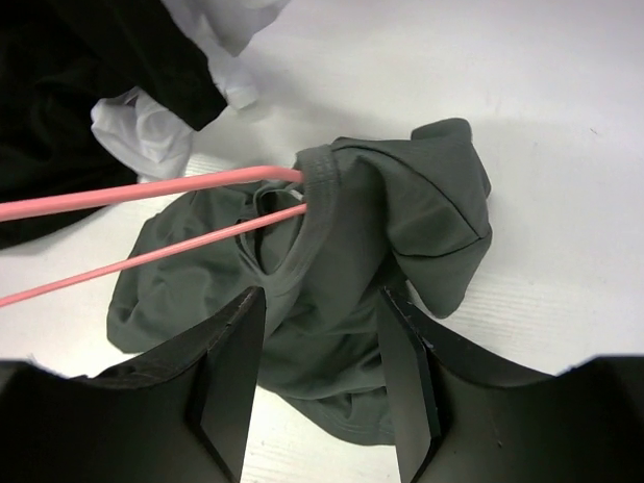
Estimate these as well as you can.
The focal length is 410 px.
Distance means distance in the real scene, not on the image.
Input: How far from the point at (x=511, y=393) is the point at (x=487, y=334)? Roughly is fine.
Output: Around 34 cm, point to point.
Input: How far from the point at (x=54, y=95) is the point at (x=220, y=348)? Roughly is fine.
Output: Around 40 cm, point to point.
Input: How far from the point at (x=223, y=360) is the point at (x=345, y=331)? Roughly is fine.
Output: Around 26 cm, point to point.
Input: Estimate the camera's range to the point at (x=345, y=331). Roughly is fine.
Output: Its depth is about 34 cm.
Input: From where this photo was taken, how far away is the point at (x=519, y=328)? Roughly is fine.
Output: It's 35 cm away.
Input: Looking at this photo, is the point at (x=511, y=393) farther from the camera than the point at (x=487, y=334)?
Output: No
